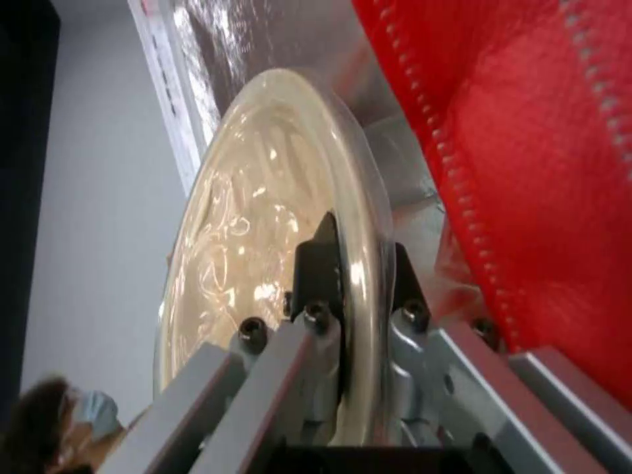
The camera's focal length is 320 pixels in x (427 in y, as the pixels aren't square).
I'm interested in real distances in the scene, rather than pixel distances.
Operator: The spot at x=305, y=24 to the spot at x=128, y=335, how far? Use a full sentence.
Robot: The straight-line distance between the spot at x=305, y=24 and the spot at x=128, y=335 is 128.4 in.
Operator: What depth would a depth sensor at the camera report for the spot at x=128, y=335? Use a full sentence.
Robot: Relative to the camera, the spot at x=128, y=335 sits at a depth of 116.5 in.
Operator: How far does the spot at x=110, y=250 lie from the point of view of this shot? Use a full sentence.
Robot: The camera is separated from the spot at x=110, y=250 by 125.9 in.
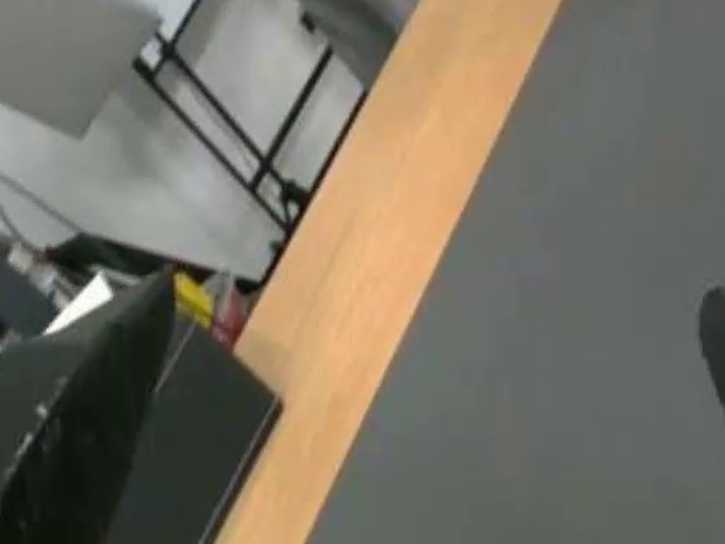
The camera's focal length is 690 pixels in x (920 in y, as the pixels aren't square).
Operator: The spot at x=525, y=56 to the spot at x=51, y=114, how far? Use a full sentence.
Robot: The straight-line distance between the spot at x=525, y=56 and the spot at x=51, y=114 is 59.7 in.
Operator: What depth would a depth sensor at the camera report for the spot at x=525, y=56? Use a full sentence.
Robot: Relative to the camera, the spot at x=525, y=56 sits at a depth of 21.5 in.
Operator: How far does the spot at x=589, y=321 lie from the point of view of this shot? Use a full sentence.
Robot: The camera is separated from the spot at x=589, y=321 by 13.5 in.
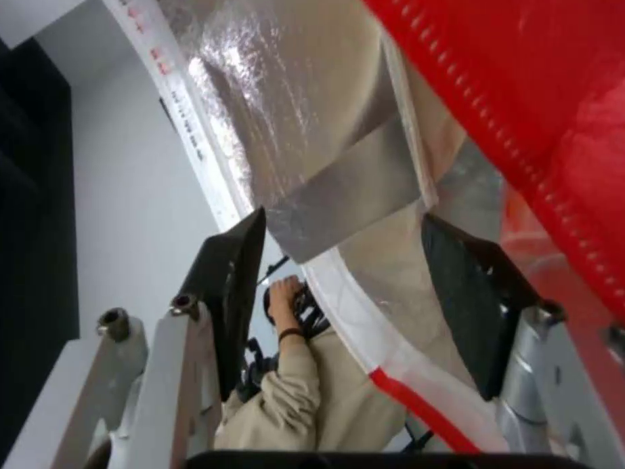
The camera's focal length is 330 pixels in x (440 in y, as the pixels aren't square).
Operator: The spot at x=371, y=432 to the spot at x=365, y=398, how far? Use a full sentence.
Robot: The straight-line distance between the spot at x=371, y=432 and the spot at x=365, y=398 is 3.3 in.
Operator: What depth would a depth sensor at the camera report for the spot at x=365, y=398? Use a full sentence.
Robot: Relative to the camera, the spot at x=365, y=398 sits at a depth of 34.1 in.
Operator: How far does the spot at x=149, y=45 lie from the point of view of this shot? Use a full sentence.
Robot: The camera is separated from the spot at x=149, y=45 by 10.1 in.
